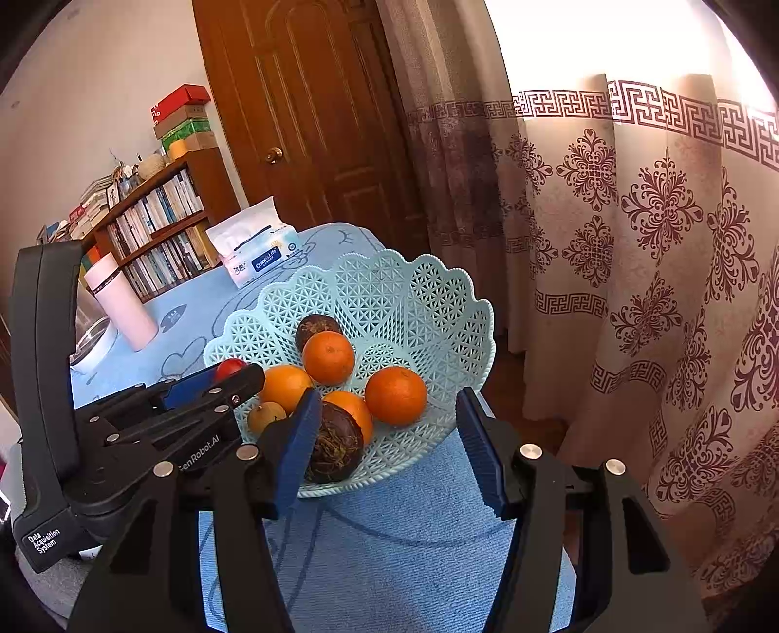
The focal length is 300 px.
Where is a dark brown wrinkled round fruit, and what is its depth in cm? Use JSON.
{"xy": [315, 324], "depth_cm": 24.9}
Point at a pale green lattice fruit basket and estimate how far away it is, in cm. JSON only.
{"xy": [417, 315], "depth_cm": 24.4}
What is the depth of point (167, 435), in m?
0.09
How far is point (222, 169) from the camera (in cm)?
106.5
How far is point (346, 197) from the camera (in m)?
1.21
